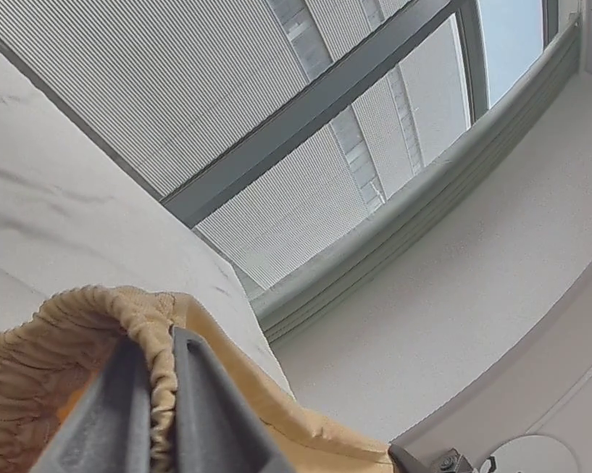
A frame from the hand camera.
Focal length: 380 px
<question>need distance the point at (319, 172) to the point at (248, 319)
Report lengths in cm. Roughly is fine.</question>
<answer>68 cm</answer>
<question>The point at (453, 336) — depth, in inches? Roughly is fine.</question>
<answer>78 in</answer>
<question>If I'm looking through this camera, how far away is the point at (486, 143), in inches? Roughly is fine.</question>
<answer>81 in</answer>
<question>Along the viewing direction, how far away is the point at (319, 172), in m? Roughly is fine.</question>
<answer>1.65 m</answer>
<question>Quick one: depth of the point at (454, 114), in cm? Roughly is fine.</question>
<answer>200 cm</answer>
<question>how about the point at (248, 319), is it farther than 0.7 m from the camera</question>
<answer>Yes</answer>
